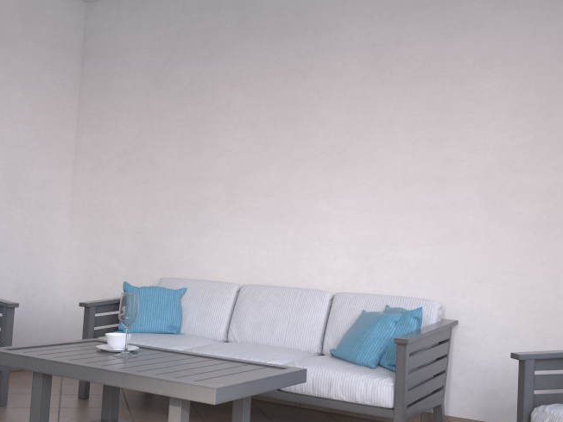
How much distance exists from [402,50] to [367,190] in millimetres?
891

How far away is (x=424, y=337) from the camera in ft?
12.8

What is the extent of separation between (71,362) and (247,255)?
2.13 meters

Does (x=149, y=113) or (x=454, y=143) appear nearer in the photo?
(x=454, y=143)

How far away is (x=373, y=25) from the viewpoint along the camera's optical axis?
4.85 meters

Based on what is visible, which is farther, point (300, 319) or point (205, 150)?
point (205, 150)

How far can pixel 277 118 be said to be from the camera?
5.15m

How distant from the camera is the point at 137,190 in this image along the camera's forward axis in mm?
5709

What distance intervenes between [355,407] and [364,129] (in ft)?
5.88

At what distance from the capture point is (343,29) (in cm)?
496

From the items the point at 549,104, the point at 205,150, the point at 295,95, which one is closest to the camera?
the point at 549,104

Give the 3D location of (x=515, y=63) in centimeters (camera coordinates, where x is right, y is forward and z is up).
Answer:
(134, 439, 84)

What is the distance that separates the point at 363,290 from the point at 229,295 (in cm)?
88

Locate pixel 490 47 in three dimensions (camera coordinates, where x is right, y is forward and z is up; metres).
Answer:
(1.22, 4.47, 0.95)

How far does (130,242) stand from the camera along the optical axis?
5.70 m

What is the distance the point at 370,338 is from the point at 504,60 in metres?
1.78

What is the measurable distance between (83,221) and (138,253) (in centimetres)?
62

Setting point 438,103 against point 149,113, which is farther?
point 149,113

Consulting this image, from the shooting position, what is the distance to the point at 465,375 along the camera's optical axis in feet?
14.4

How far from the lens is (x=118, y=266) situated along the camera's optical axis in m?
5.74

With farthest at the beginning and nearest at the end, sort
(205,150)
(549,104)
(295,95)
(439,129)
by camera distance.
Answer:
(205,150), (295,95), (439,129), (549,104)

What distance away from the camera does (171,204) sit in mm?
5541

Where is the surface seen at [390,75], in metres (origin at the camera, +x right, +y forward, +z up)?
(0.68, 4.77, 0.84)
